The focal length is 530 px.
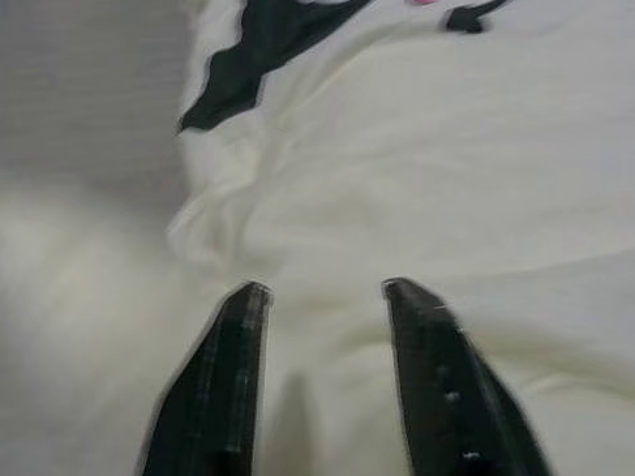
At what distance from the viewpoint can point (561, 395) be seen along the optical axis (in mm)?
149

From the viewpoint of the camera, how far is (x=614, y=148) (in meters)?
0.188

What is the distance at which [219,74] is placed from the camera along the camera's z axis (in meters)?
0.325

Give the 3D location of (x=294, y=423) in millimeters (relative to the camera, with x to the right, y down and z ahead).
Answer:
(-7, 56, 164)

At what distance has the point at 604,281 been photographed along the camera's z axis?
0.162 m

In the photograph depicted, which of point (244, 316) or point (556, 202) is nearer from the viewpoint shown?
point (244, 316)

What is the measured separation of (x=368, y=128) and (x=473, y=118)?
0.043m

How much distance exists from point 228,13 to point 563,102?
0.766 ft

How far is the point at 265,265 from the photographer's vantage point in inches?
8.71

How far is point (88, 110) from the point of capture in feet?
3.153

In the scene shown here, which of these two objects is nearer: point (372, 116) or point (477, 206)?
point (477, 206)

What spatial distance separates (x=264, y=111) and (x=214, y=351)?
22.1 cm

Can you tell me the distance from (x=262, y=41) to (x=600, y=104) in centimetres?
18.2

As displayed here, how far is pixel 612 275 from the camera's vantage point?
163mm

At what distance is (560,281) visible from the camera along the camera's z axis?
0.544ft

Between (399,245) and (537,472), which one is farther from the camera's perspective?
(399,245)

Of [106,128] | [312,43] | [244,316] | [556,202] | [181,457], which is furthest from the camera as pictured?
[106,128]

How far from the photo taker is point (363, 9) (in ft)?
0.849

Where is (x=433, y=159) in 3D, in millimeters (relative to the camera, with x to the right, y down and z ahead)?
(45, -30, 207)

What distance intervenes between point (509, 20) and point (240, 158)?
0.146 metres

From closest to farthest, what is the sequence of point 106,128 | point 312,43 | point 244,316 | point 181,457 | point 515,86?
point 181,457, point 244,316, point 515,86, point 312,43, point 106,128

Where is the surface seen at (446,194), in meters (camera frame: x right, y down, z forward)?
(0.047, -0.016, 0.197)

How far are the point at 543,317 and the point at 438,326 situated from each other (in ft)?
0.267
